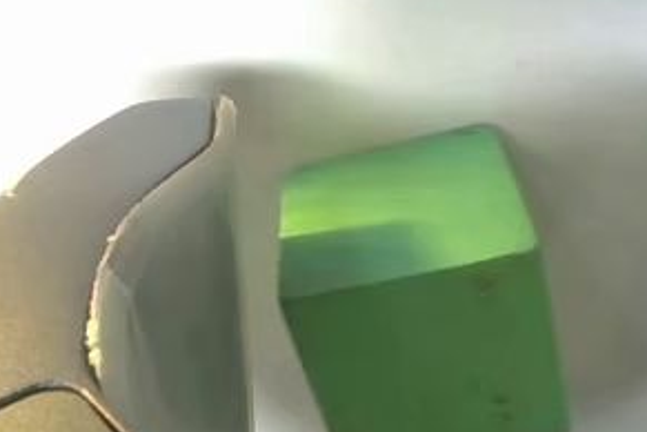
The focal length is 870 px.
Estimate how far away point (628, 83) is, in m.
0.146
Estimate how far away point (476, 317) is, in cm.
11.9
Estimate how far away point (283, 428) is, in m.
0.188
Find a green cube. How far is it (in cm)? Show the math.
Location: (416, 310)
Endpoints: (289, 325), (543, 277)
Size in pixels = sqrt((543 - 289)**2 + (325 - 277)**2) = 258 px
Actual size ~ 3.5 cm
Distance = focal length * actual size / size in pixels = 870 * 3.5 / 258 = 11.8 cm
